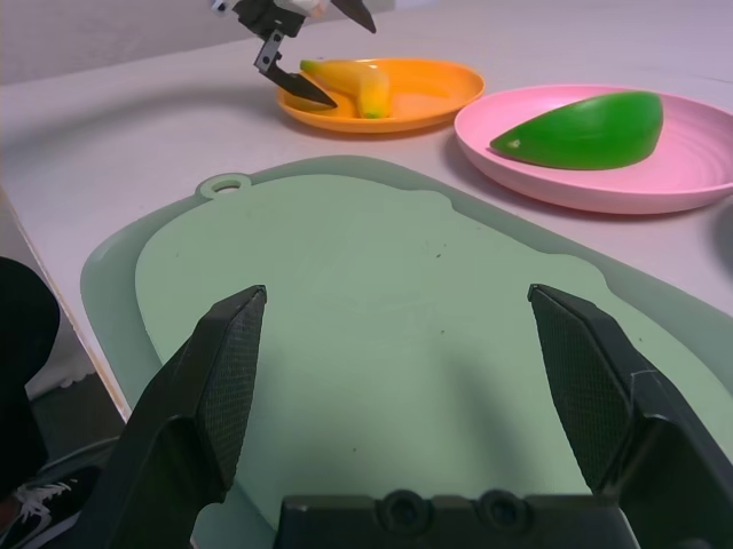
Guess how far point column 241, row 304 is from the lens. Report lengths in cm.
11.2 cm
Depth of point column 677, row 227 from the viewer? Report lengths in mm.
254 mm
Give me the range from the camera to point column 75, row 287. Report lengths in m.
0.231 m
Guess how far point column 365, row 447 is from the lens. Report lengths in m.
0.162 m
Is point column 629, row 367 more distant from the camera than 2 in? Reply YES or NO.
YES
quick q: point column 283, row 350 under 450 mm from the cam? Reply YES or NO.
YES
